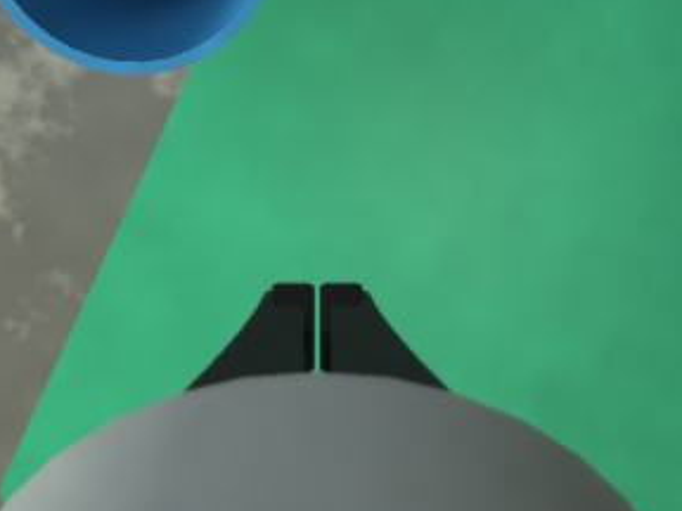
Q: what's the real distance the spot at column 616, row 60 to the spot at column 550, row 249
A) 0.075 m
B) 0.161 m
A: A
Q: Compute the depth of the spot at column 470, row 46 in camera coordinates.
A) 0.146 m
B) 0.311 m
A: B
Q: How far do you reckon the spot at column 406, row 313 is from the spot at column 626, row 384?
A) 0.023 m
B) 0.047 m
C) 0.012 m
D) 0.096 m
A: D
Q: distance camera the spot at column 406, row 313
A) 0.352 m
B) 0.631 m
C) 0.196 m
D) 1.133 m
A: A
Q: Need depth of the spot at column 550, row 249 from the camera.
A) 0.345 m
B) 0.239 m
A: A
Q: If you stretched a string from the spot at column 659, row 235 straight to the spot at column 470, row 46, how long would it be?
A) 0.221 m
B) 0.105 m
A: B
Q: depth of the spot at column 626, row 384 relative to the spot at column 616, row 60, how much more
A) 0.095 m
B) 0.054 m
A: B
